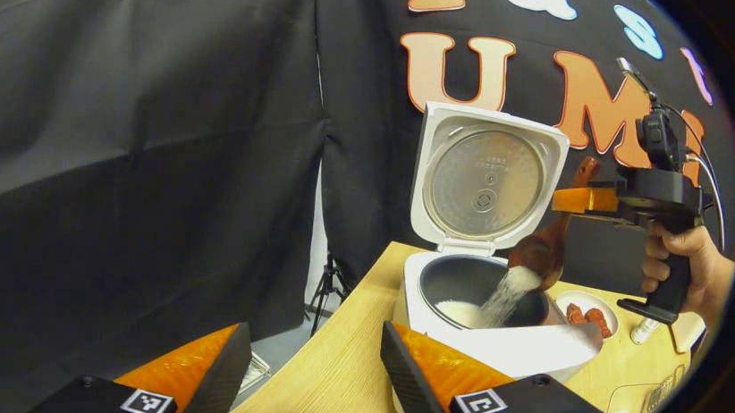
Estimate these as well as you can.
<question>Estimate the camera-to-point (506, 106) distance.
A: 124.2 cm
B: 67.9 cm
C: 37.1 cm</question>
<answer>B</answer>
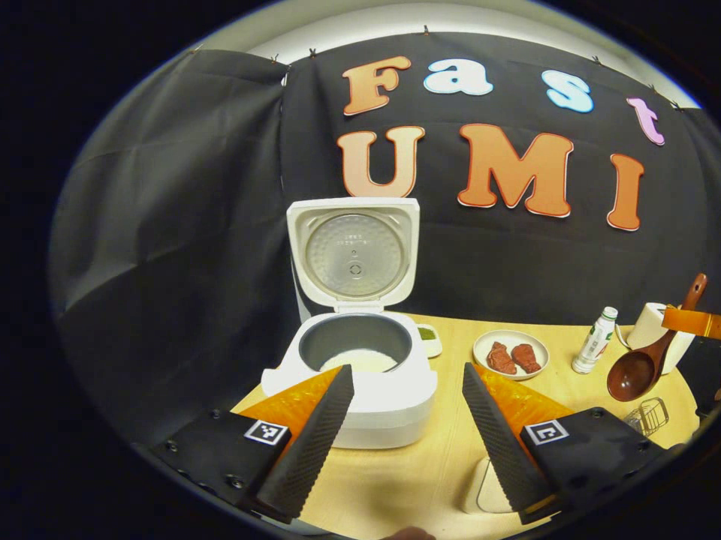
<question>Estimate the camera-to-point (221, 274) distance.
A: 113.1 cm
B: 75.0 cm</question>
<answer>B</answer>
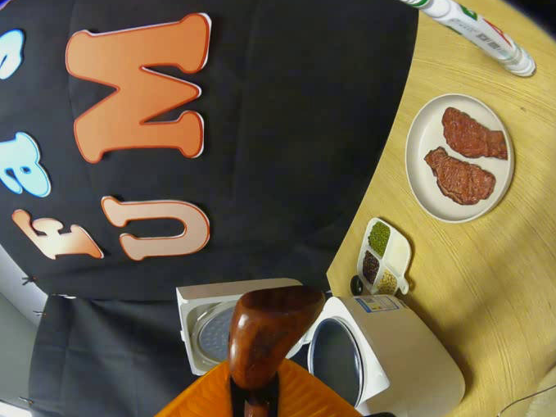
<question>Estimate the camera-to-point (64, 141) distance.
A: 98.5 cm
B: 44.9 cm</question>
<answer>B</answer>
